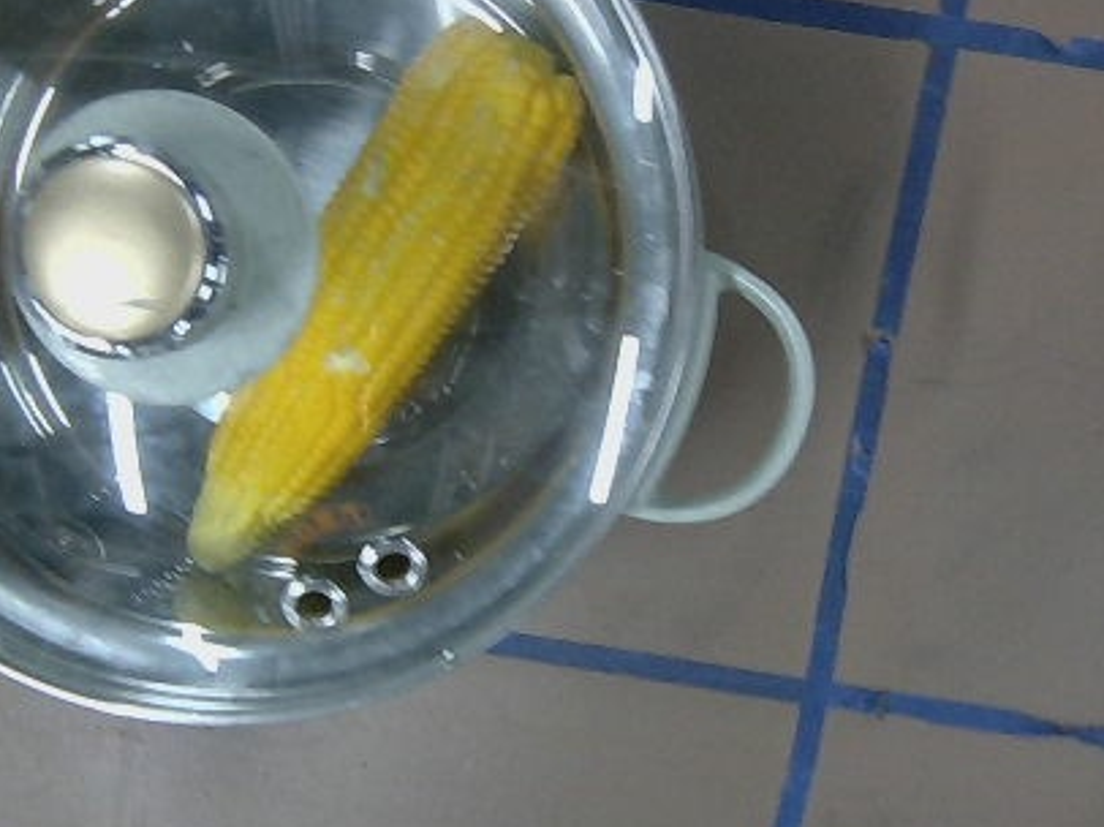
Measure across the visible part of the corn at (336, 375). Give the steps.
True span ≈ 17.4 cm
Endpoints: (222, 569), (532, 44)
Apparent span = √((532 − 222)² + (569 − 44)²) = 610 px
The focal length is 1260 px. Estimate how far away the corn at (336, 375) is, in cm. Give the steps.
Depth = focal length × true span ÷ apparent span = 1260 × 17.4 ÷ 610 = 35.9 cm
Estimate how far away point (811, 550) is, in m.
0.46
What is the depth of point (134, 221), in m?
0.25
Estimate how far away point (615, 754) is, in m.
0.47
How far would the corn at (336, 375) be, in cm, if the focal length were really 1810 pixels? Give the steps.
Depth = focal length × true span ÷ apparent span = 1810 × 17.4 ÷ 610 = 51.6 cm
